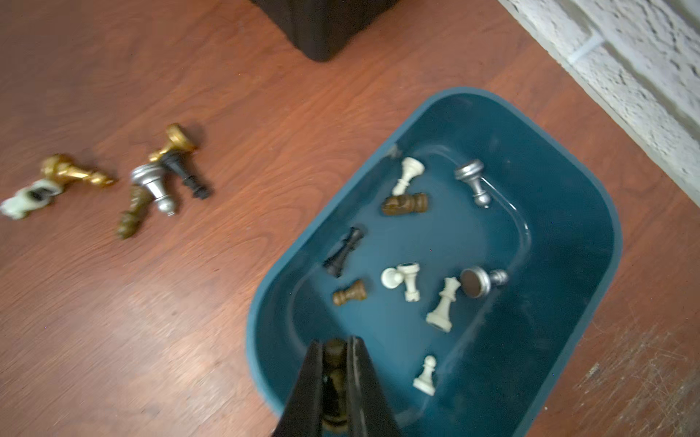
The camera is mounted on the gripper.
Which is nearer to the camera, would you say: the spot at pixel (73, 410) or the spot at pixel (284, 29)?
(A) the spot at pixel (284, 29)
(B) the spot at pixel (73, 410)
B
Which is nearer to the camera, would you say: the spot at pixel (519, 337) or the spot at pixel (174, 291)?
(A) the spot at pixel (519, 337)
(B) the spot at pixel (174, 291)
A
Check: the spot at pixel (614, 323) nearer than 450mm to camera?
(A) No
(B) Yes
B
What distance is there between the spot at pixel (408, 212) and the spot at pixel (614, 323)?
(A) 209mm
(B) 129mm
A
